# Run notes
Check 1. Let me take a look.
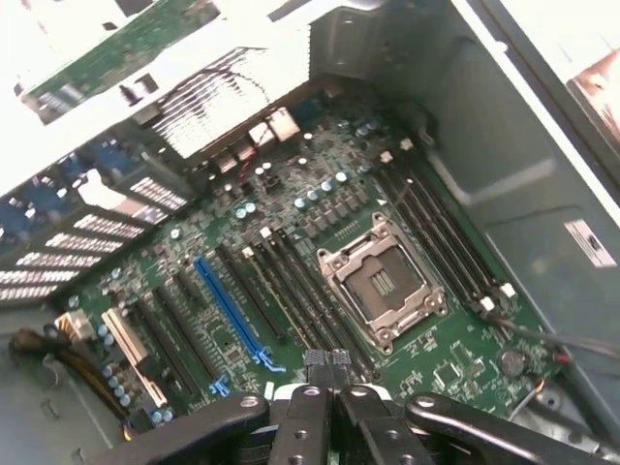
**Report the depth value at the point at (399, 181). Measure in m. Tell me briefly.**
0.325 m from the camera.

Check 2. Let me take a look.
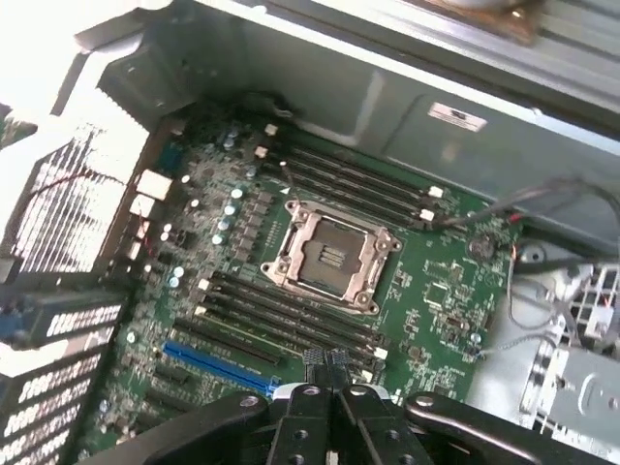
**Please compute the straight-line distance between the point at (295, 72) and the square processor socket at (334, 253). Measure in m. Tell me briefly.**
They're about 0.144 m apart.

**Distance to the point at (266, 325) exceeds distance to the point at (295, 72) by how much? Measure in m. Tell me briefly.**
Around 0.070 m deeper.

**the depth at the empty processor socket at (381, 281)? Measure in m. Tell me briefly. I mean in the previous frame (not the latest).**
Estimated at 0.318 m.

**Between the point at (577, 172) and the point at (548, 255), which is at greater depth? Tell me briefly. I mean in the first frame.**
That's the point at (548, 255).

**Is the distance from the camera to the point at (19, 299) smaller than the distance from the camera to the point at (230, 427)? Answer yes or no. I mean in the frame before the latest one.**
no

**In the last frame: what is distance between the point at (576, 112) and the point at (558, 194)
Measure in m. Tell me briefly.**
That's roughly 0.104 m.

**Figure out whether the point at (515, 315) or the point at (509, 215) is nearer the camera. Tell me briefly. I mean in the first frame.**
The point at (509, 215) is in front.

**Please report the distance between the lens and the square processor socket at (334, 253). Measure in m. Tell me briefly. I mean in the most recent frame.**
The depth is 0.319 m.

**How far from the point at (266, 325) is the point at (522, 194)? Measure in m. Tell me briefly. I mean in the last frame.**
My estimate is 0.210 m.

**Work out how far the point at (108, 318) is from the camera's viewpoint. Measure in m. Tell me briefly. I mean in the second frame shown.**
About 0.290 m.

